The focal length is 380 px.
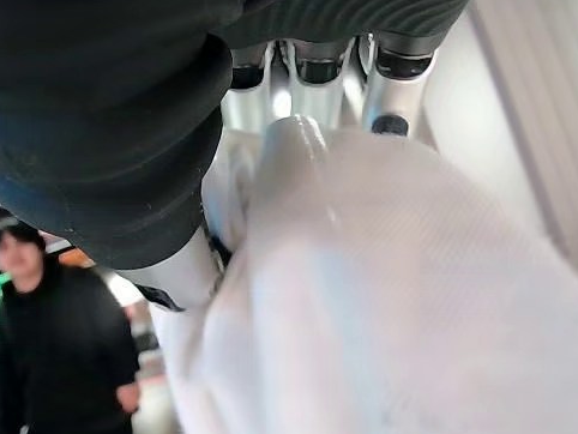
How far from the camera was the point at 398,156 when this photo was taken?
104 millimetres

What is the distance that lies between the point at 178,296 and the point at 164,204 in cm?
3.1

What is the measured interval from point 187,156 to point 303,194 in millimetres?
37

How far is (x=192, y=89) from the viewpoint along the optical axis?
5.6 cm

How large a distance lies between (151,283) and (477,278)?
0.238ft

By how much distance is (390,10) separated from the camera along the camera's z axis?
0.090m

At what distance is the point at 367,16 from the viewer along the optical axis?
0.091 m

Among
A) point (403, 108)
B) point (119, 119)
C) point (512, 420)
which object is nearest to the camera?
point (119, 119)

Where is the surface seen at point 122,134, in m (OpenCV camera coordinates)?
(-0.022, -0.011, 0.050)

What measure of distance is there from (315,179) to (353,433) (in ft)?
0.194

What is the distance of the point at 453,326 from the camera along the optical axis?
0.083m

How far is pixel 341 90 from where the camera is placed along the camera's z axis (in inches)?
5.73

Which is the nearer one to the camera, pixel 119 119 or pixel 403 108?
pixel 119 119

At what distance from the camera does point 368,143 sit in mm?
109

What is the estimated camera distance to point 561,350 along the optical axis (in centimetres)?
8.3

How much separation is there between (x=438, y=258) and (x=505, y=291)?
0.016 m

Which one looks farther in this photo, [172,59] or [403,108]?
[403,108]

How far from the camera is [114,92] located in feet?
0.157

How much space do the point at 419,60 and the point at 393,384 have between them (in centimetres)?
9.7

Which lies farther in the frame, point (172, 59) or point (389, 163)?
point (389, 163)

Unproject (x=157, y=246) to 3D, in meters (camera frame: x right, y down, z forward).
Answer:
(-0.026, 0.006, 0.071)

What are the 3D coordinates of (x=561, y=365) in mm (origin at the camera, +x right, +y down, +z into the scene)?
(56, 31, 82)

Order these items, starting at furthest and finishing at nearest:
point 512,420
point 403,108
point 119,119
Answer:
point 403,108
point 512,420
point 119,119
